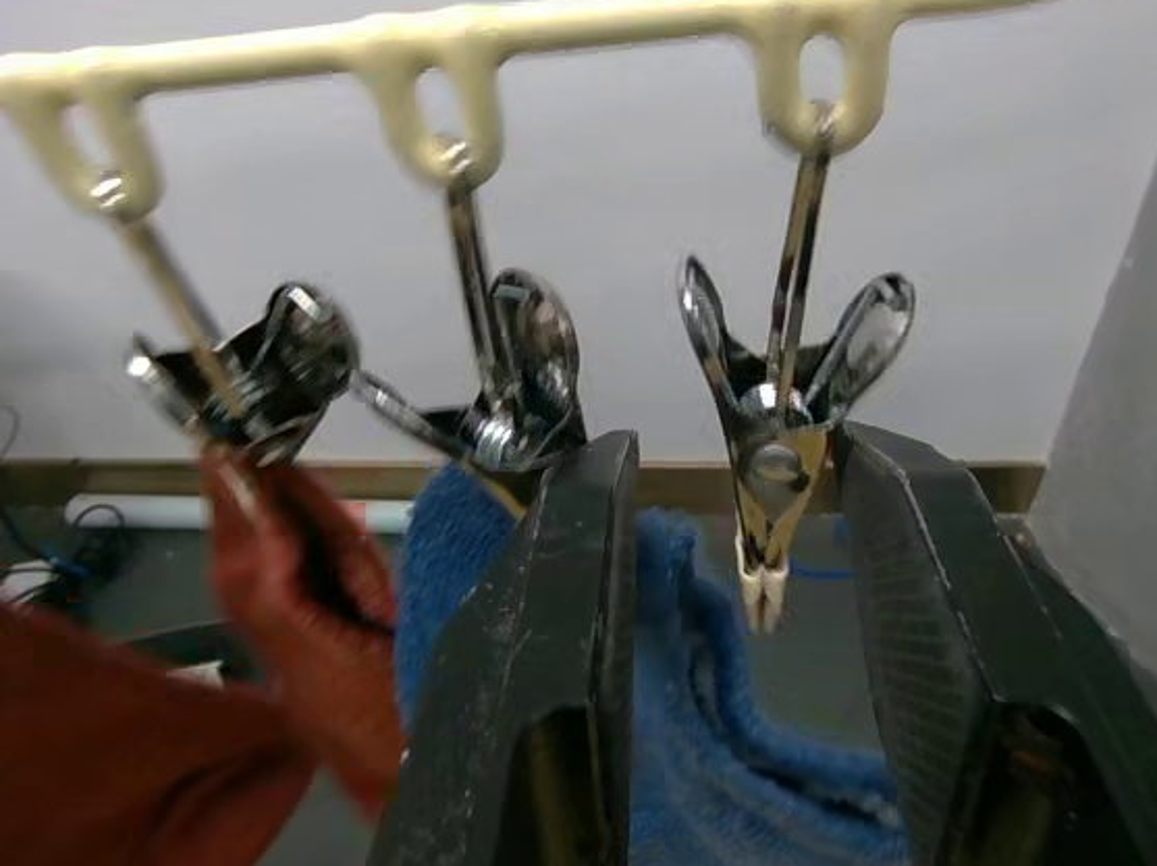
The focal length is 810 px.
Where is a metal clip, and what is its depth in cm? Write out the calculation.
Position in the image: (782, 401)
Edges: (708, 387), (901, 346)
Span in the image = sqrt((901 - 708)^2 + (387 - 346)^2) = 197 px
Physical span: about 2.6 cm
Distance from the camera = focal length * physical span / span in the image = 810 * 2.6 / 197 = 10.7 cm
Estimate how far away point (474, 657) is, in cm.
6.4
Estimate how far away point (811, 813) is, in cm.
10.7
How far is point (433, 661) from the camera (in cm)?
6.4
